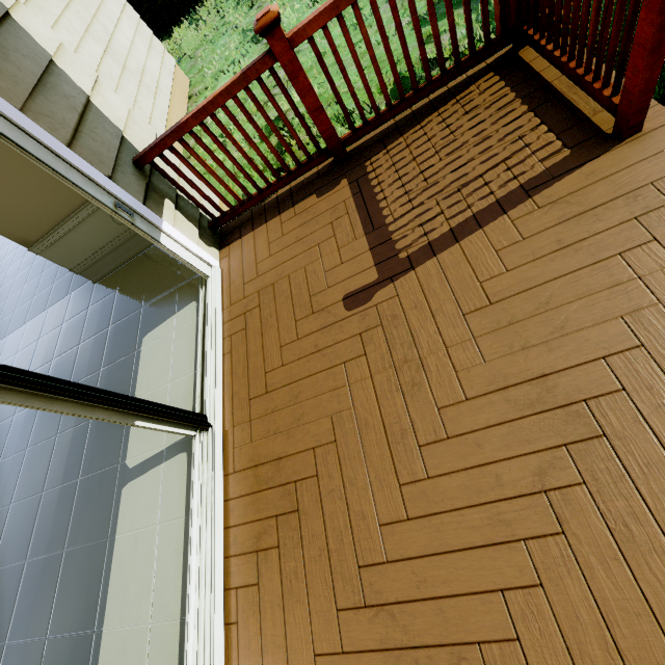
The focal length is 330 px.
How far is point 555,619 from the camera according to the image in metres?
1.17

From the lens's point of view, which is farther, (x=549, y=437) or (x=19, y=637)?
(x=19, y=637)

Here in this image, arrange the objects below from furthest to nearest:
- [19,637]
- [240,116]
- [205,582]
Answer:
[240,116] → [19,637] → [205,582]

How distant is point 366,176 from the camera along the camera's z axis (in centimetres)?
254

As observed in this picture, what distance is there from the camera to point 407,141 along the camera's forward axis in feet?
8.12

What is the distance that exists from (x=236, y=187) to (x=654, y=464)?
419cm

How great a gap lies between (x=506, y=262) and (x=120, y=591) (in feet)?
9.96

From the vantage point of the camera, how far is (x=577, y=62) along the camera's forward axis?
185 cm

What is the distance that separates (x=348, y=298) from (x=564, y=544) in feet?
5.12

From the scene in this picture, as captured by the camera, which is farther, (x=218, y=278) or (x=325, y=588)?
(x=218, y=278)

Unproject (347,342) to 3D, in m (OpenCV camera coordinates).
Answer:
(0.09, 0.06, 2.03)

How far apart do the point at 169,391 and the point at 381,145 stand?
255 cm

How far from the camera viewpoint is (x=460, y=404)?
159 centimetres

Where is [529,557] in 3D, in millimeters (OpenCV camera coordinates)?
(747, 853, 1261)

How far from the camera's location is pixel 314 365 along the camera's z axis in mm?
2076

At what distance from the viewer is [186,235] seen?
9.02ft

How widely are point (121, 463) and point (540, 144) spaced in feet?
11.8

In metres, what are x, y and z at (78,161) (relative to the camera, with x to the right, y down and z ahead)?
(-1.57, -1.05, 2.05)

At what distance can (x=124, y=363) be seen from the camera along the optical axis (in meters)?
3.10

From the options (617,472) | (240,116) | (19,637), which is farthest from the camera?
(240,116)

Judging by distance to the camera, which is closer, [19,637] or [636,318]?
[636,318]

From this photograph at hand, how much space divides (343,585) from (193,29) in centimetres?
1107

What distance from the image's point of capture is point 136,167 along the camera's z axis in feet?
8.27
